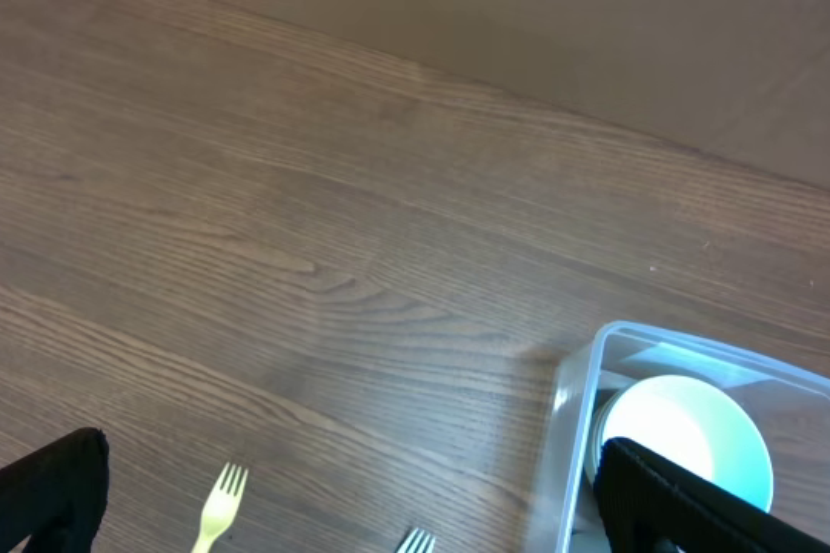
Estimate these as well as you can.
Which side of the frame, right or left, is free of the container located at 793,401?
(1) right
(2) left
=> 2
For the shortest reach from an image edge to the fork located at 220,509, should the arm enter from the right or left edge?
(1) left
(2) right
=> 1
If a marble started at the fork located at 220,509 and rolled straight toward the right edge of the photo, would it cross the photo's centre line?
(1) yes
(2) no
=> 1
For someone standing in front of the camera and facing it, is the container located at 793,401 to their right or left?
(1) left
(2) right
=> 1
